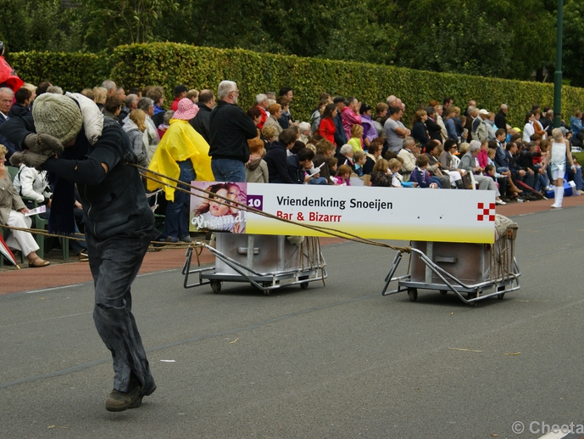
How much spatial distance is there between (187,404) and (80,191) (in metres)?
1.50

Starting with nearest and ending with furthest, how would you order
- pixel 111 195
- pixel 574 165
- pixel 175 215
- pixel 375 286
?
1. pixel 111 195
2. pixel 375 286
3. pixel 175 215
4. pixel 574 165

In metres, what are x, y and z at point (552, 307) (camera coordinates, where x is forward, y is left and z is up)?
(10.02, -2.60, -0.88)

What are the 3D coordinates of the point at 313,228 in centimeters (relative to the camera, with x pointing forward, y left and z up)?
(978, -21, -9)

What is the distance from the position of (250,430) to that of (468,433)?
4.09 feet

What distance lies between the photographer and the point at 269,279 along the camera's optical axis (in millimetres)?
10790

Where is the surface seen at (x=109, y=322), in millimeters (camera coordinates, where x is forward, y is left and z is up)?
(6085, 1105, -622)

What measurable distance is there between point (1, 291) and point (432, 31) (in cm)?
3307

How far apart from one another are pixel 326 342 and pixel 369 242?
2015 millimetres

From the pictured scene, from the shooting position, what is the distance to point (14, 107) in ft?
45.3

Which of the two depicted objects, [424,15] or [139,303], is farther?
[424,15]

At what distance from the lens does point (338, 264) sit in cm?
1346

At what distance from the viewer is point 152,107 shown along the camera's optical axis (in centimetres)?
1644

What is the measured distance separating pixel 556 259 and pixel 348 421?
8.59 m

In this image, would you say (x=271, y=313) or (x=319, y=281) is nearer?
(x=271, y=313)

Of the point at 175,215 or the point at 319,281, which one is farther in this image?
the point at 175,215

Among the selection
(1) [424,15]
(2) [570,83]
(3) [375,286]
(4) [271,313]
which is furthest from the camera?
(2) [570,83]

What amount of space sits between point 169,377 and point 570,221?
1428 cm

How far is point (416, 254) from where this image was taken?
34.1 ft

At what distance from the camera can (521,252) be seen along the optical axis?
14.7 metres

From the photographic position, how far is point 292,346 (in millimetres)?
8119

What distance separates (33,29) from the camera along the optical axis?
32969mm

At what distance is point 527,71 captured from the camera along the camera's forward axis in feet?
156
